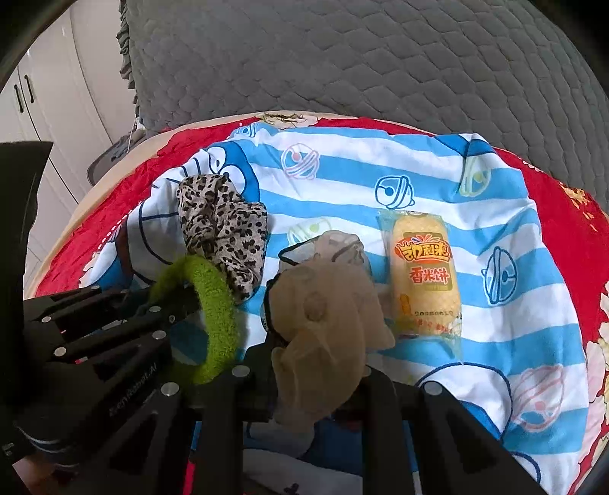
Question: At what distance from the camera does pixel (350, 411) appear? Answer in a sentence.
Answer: Pixel (350, 411) sits about 0.067 metres away.

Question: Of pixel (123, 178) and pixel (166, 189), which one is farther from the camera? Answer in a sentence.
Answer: The farther one is pixel (123, 178).

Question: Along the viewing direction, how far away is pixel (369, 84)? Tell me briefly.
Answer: About 0.297 metres from the camera.

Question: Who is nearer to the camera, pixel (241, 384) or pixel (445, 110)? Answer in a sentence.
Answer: It's pixel (241, 384).

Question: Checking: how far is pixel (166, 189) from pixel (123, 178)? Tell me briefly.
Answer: Roughly 0.259 metres.

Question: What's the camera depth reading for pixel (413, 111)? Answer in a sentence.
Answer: It's about 0.303 metres away.

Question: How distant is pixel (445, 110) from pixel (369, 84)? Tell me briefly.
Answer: Somewhere around 0.137 metres.

